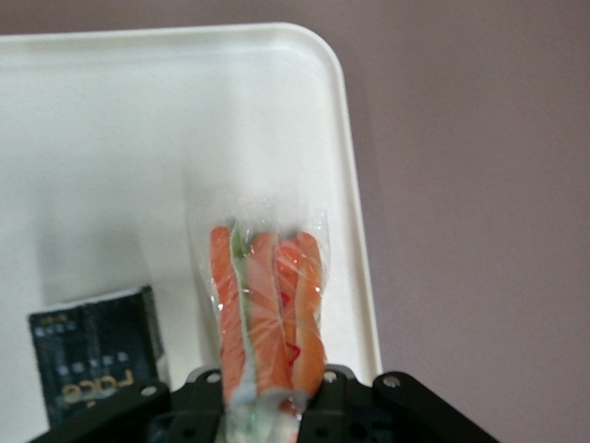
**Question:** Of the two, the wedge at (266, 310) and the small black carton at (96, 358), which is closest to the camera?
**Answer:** the wedge

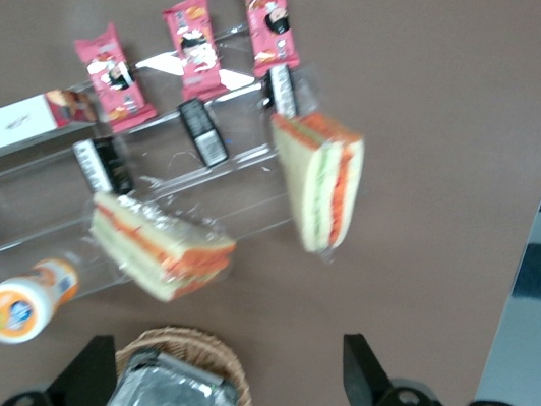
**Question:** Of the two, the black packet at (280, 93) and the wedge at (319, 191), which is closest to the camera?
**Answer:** the wedge

